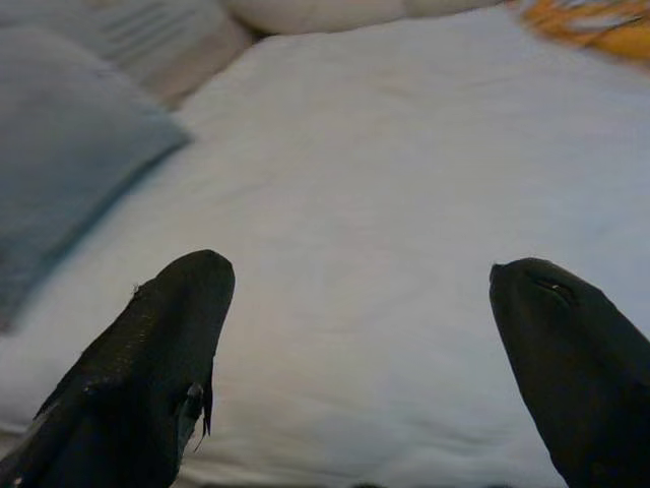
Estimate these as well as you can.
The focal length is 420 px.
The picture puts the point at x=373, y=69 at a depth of 87.8 cm.
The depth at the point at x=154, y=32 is 90.0 cm.
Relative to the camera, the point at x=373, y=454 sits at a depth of 31.9 cm.
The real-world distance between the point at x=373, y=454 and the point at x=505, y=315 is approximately 26.6 cm.
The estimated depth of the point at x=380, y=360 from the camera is 34.1 cm.
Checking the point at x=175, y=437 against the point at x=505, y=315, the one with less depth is the point at x=175, y=437.
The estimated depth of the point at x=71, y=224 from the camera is 48.7 cm.
